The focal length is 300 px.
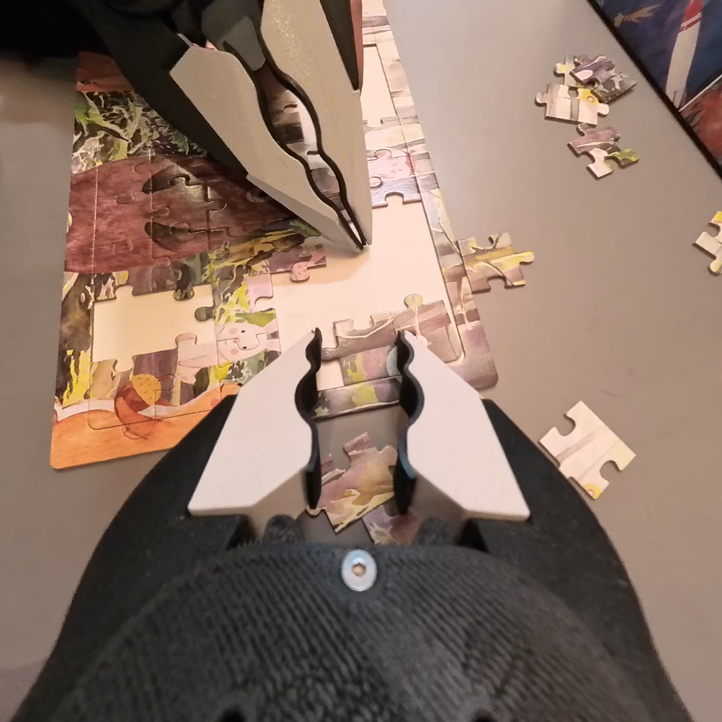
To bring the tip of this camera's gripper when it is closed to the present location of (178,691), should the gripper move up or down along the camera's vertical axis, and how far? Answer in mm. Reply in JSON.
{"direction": "down", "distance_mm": 56}

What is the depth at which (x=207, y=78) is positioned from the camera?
4.69 inches

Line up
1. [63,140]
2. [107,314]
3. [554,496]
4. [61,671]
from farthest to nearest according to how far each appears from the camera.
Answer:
[63,140] → [107,314] → [554,496] → [61,671]

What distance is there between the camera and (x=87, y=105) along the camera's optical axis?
0.197m

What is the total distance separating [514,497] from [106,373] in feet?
0.603

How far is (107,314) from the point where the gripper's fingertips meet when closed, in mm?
134

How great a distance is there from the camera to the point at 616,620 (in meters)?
0.048

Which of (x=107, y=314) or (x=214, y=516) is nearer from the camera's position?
(x=214, y=516)

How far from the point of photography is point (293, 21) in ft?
0.370

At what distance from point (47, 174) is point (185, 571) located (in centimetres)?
25.2

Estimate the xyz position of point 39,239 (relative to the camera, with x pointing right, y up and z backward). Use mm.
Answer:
(-181, 68, -171)

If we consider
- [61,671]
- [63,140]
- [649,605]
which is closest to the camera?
[61,671]

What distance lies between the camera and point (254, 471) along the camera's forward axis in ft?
0.230

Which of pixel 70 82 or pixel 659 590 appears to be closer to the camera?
pixel 659 590

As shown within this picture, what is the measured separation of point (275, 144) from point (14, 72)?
0.229 metres

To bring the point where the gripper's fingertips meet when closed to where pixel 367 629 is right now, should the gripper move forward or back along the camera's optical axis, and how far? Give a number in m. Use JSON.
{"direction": "back", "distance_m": 0.109}

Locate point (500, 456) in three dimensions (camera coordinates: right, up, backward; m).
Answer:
(0.034, -0.023, -0.074)

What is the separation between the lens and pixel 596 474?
0.143 meters

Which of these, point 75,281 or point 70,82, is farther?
point 70,82

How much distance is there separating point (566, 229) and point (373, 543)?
0.666 feet

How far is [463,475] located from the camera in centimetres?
7.0

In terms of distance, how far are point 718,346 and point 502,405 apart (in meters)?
0.124

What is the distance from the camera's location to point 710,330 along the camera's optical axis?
6.46 inches

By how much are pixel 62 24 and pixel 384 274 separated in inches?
10.59

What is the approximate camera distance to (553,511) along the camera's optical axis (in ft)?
0.206

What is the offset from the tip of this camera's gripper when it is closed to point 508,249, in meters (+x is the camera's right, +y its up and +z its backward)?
(0.085, 0.050, -0.023)

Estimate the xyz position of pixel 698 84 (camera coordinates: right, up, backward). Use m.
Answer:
(0.213, 0.175, -0.191)
